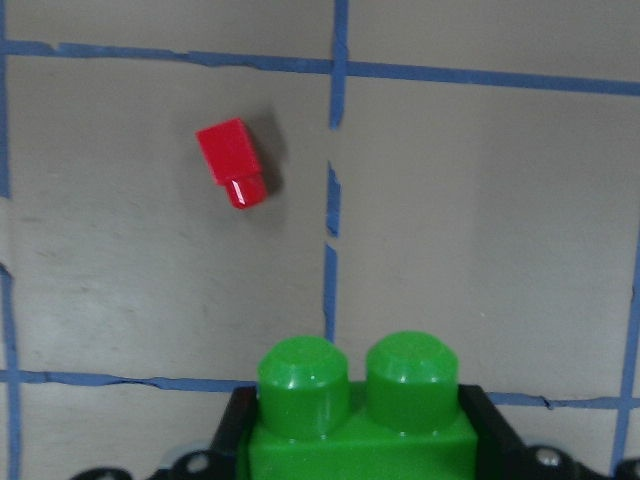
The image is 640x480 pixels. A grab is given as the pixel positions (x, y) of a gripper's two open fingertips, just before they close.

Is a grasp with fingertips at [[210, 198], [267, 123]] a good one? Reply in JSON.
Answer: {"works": true}

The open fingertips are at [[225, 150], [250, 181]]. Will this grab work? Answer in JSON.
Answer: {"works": false, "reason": "too_narrow"}

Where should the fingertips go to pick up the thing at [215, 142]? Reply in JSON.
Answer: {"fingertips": [[203, 180], [274, 153]]}

